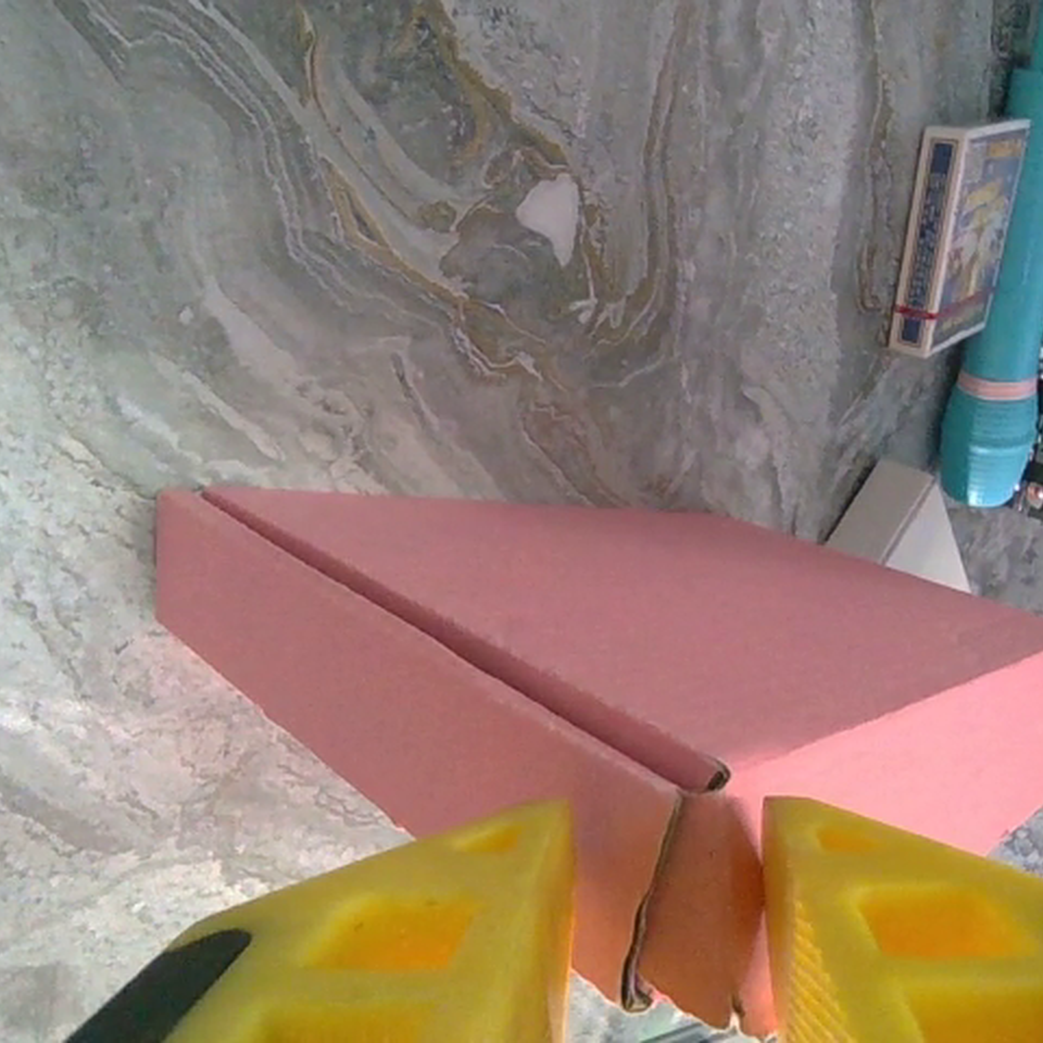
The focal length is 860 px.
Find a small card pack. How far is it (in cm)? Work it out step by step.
Position in the image: (963, 237)
Endpoints: (934, 353), (977, 127)
Size in pixels = √((977 - 934)² + (353 - 127)²) = 230 px
Physical size ≈ 8.7 cm
Distance from the camera = focal length · physical size / size in pixels = 860 · 8.7 / 230 = 32.5 cm
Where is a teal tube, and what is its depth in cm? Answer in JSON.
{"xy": [1020, 242], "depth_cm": 37.2}
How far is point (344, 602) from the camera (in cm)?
13.3
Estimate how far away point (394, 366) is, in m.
0.192
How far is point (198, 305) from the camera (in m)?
0.156
